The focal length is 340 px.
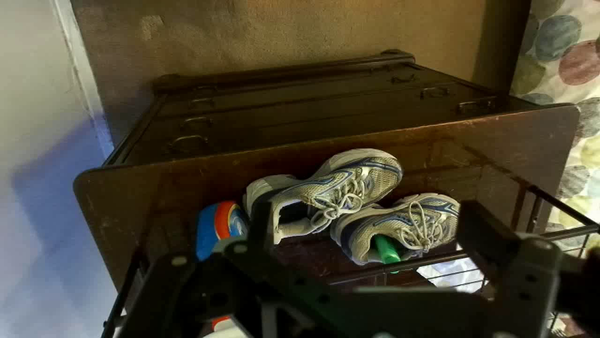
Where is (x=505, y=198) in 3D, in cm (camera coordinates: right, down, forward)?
(42.4, 5.8, 72.0)

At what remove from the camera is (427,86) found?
89.1 centimetres

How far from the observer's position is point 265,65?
1266mm

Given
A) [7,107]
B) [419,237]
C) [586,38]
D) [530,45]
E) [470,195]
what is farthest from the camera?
[530,45]

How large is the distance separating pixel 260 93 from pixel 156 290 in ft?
3.026

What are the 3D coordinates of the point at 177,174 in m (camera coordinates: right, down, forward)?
(-0.202, 0.005, 0.556)

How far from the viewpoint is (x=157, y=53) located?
1.183 m

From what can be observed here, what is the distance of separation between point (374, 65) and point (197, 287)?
46.74 inches

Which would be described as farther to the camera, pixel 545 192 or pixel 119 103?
pixel 119 103

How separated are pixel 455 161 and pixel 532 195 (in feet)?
0.707

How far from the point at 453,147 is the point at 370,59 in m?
0.664

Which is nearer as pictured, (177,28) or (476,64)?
(177,28)

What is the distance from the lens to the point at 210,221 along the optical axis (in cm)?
53.5

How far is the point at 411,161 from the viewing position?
633 mm

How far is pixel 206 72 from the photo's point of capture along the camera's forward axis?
1.240 metres

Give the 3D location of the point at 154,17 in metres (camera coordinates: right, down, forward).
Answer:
(-0.488, -0.507, 1.136)

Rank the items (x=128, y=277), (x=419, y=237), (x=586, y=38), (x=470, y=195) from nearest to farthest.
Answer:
(x=128, y=277) < (x=419, y=237) < (x=470, y=195) < (x=586, y=38)

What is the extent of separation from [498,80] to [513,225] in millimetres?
925

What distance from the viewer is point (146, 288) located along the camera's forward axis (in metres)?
0.096

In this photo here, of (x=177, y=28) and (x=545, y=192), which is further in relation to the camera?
(x=177, y=28)

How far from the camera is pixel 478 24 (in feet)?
4.373

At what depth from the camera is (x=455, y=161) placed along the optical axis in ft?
2.142

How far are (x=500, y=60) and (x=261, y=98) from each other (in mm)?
1075
